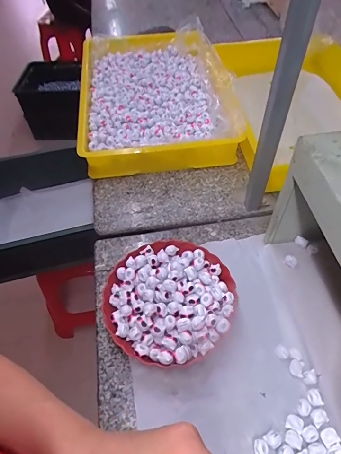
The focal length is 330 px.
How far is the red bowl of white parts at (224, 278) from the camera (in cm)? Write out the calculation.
Opposite edges: (101, 300), (236, 299)
Actual size ≈ 25.7 cm
Size in pixels = √((236 − 101)² + (300 − 299)²) = 135 px
Depth = focal length × actual size / size in pixels = 330 × 25.7 / 135 = 62.8 cm
